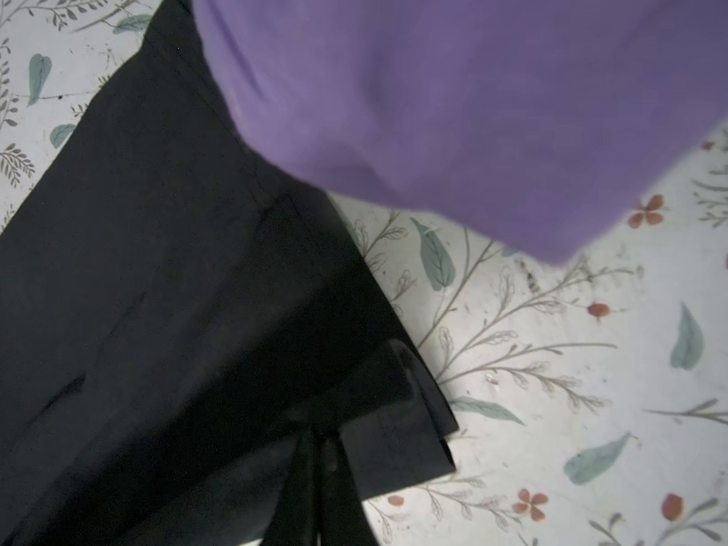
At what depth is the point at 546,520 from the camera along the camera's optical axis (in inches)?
6.28

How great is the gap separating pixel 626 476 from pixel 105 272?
282mm

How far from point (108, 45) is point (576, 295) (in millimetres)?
280

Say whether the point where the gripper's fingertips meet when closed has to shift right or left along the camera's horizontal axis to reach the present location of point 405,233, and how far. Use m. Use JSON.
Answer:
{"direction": "right", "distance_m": 0.034}

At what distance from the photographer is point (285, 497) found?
0.065m

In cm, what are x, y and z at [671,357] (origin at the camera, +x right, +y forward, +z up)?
(12.7, 14.9, -3.3)

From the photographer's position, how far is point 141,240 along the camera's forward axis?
6.38 inches

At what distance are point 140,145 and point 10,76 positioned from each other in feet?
0.384

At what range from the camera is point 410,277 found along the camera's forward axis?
0.512ft

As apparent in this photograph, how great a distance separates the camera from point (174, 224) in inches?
6.22

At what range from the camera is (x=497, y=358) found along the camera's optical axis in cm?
15.6

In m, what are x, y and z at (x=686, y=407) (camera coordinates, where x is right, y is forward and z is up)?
(0.133, 0.150, -0.052)

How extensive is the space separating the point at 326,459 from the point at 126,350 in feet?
0.504

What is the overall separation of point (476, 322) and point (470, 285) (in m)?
0.017

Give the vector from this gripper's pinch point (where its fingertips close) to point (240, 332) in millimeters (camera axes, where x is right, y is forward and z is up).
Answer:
(-52, 62, 19)

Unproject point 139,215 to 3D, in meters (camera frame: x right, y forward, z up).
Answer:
(-0.131, 0.161, 0.031)

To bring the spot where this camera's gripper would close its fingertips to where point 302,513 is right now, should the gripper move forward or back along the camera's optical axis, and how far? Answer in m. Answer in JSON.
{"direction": "back", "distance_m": 0.033}

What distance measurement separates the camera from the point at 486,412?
0.158 metres

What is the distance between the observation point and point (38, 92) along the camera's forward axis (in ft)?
0.550

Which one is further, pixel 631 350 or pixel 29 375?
pixel 29 375

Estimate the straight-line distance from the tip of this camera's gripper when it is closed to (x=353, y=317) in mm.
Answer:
67

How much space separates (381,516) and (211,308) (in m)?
0.137

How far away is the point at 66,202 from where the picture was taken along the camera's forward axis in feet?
0.540
